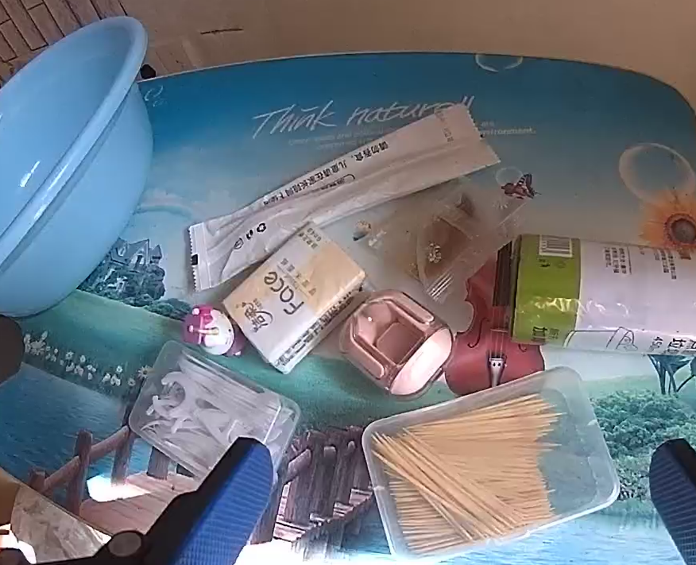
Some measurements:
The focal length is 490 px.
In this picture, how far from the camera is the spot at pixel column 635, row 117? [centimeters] 26.0cm
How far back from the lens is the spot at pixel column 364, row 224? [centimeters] 27.3cm
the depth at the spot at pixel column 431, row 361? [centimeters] 20.7cm
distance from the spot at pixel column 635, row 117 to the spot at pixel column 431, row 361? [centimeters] 21.0cm
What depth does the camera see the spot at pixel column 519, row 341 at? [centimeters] 19.9cm
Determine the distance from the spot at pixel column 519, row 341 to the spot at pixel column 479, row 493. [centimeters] 7.0cm
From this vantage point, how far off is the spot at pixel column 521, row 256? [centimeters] 18.8cm
